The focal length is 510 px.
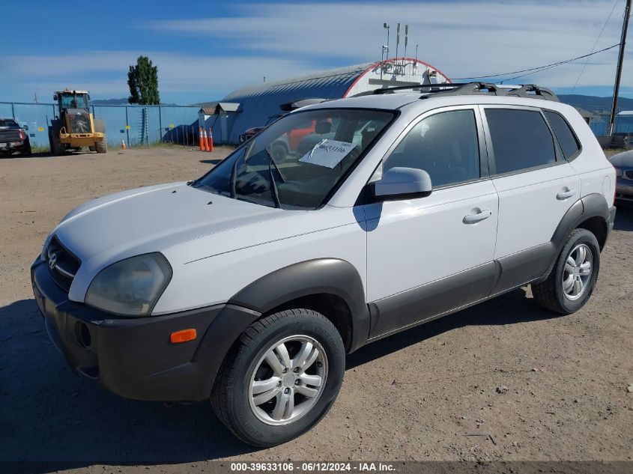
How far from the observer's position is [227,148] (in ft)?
92.3

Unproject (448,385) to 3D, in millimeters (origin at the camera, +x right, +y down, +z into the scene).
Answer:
(874, 984, 3404)

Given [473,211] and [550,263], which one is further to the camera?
[550,263]

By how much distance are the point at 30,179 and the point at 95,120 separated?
1104 centimetres

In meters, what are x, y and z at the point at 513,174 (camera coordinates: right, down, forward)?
(1.43, -0.46, 3.74)

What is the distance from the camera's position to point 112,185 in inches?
477

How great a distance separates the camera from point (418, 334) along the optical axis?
4.17 m

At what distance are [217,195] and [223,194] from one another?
0.15 feet

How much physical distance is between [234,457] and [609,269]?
16.3 ft

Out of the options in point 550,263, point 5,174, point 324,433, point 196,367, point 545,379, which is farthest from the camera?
point 5,174

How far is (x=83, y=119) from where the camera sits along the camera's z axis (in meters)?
22.8

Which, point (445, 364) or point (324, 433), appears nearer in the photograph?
point (324, 433)

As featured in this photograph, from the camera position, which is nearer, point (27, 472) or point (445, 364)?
point (27, 472)

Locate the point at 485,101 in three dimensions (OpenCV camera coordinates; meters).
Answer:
(1.23, -0.98, 3.71)

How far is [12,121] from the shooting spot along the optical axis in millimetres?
22906

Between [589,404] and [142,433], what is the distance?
106 inches

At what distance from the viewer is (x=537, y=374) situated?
11.6 ft

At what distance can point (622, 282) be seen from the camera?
5379 millimetres

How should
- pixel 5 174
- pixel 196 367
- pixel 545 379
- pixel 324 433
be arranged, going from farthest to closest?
1. pixel 5 174
2. pixel 545 379
3. pixel 324 433
4. pixel 196 367

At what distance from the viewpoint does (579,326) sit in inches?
170

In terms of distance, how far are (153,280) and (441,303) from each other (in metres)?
1.90

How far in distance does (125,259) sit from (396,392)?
6.25 ft

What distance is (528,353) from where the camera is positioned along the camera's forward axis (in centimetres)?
385
